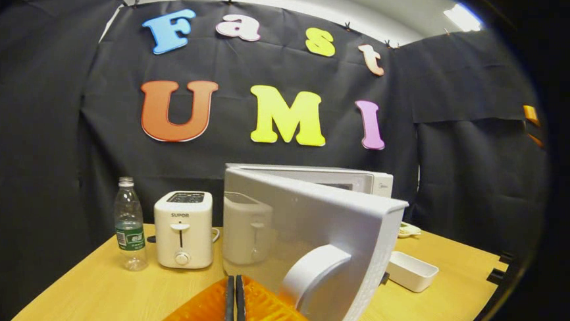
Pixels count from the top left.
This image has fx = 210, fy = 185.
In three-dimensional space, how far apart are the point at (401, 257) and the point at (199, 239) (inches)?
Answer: 18.6 inches
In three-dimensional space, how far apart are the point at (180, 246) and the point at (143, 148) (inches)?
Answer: 19.9 inches
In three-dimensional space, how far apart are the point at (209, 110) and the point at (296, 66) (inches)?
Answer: 20.0 inches
